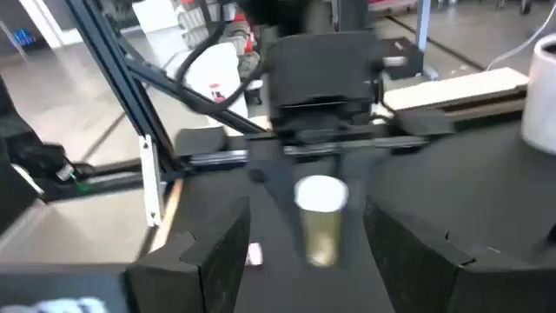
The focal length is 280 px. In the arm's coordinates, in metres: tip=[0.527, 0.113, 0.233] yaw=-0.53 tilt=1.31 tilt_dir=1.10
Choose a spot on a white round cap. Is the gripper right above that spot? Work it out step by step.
White round cap: pixel (321, 192)
Spot straight below the gripper: below the picture
Offset right in the picture ~ 0.007 m
Offset up in the picture ~ 0.050 m
Picture right, in the arm's axes = (cos(yaw), sin(yaw)) = (cos(-0.53), sin(-0.53)) = (0.863, -0.506)
Picture up, in the arm's axes = (-sin(yaw), cos(yaw)) = (0.506, 0.863)
Move = offset right * picture right + offset up * picture up = 0.007 * (0.863, -0.506) + 0.050 * (0.506, 0.863) = (0.031, 0.040) m
Target = tip + move = (0.527, 0.113) + (0.031, 0.040) = (0.558, 0.153) m
Length of the move = sqrt(0.031**2 + 0.040**2) = 0.051 m
Lined up (within 0.02 m)? 0.051 >= 0.02, so no
